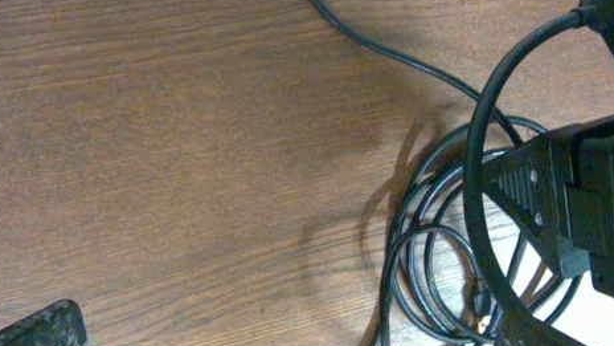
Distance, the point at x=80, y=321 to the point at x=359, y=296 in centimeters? about 23.3cm
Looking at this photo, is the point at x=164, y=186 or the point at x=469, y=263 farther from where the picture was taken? the point at x=469, y=263
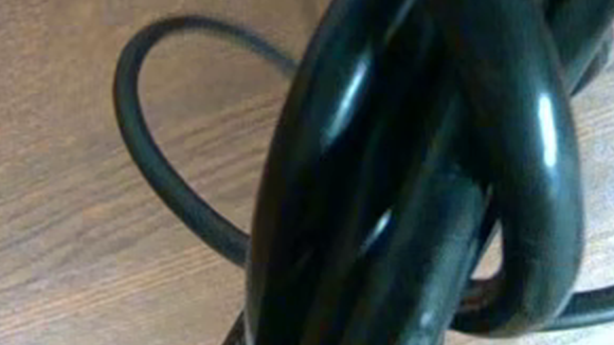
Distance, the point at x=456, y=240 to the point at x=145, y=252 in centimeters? about 23.7cm
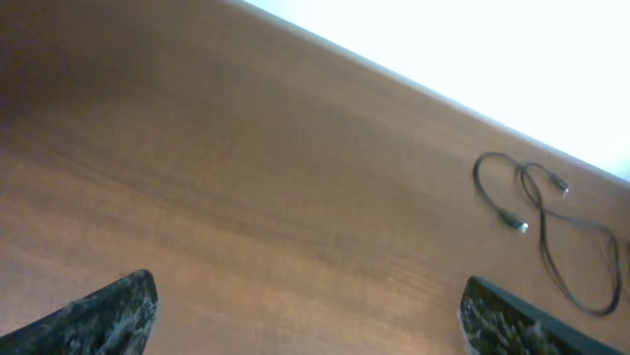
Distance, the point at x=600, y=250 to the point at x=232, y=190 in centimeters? about 71.5cm
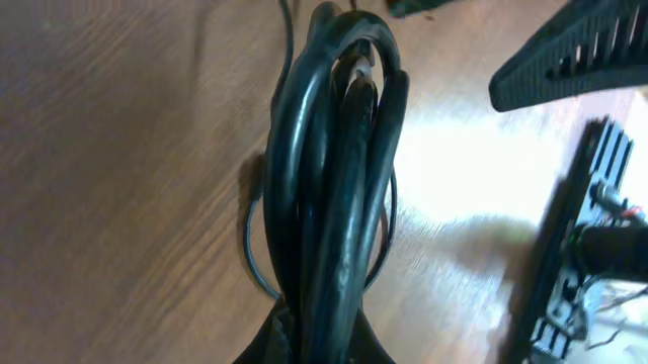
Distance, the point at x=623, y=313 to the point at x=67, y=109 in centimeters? about 179.7cm
